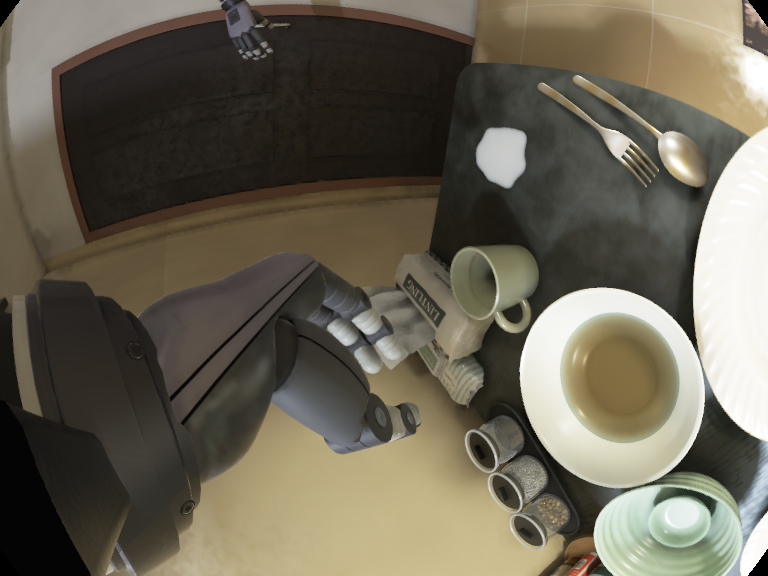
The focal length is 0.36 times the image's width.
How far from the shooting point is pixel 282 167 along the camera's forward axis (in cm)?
113.3

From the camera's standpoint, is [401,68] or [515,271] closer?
[515,271]

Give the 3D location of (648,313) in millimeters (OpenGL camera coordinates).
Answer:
(233, -22, -167)

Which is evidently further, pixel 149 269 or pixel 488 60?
pixel 488 60

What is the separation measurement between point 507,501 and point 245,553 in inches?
17.66

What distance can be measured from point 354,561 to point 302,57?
1.538m

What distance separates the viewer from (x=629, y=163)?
0.184 meters

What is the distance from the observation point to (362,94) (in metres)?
1.061

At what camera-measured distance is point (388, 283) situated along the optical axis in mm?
882

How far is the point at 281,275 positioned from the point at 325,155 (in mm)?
1269

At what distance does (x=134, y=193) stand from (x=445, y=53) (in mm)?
1635

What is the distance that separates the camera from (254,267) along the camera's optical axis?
9.0 centimetres

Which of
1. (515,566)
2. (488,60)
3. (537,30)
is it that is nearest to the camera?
(515,566)

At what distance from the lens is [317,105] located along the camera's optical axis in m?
1.020

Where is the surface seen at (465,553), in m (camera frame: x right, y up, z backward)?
(0.138, -0.450, -0.307)

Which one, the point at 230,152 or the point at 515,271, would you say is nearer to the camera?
the point at 515,271

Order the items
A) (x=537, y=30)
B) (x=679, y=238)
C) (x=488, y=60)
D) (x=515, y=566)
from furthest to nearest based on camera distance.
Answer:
(x=488, y=60), (x=537, y=30), (x=515, y=566), (x=679, y=238)

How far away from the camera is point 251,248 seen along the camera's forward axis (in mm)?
989

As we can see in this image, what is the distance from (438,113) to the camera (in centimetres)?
125.4

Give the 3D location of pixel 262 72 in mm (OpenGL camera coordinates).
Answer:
(-495, 878, -825)

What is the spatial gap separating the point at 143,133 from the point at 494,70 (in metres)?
1.290

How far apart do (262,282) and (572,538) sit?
609 mm

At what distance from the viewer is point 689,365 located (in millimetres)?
124
